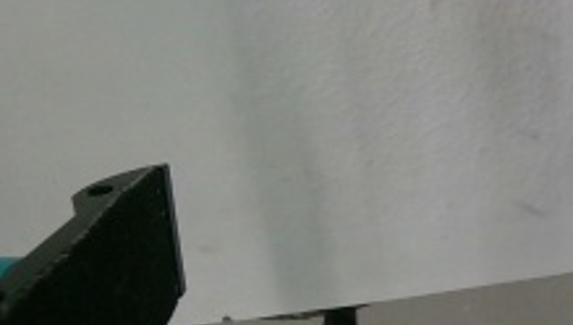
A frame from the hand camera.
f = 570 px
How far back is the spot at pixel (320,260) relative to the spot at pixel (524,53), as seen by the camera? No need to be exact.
~23 mm
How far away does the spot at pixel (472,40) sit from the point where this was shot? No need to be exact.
~148 mm
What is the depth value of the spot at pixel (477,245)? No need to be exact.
~164 mm
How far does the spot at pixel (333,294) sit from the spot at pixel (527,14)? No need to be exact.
~99 mm
